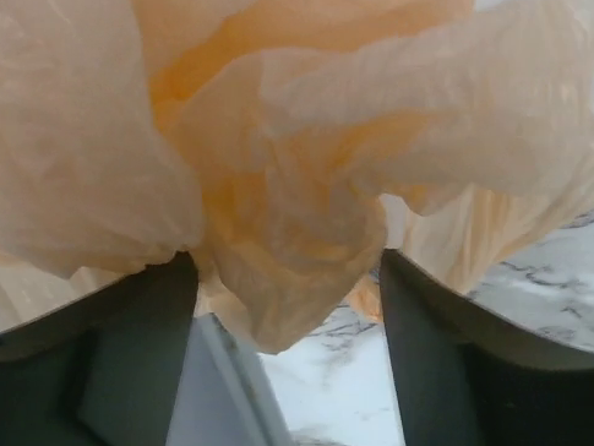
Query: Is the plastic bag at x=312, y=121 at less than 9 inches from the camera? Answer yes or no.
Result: Yes.
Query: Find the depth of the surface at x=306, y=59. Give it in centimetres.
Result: 12.9 centimetres.
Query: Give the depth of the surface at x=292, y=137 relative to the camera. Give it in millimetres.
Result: 123 millimetres.
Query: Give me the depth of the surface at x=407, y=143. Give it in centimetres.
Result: 12.4 centimetres.
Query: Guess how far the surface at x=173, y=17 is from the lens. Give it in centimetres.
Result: 13.5 centimetres.
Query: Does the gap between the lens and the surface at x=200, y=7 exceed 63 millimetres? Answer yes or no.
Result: Yes.
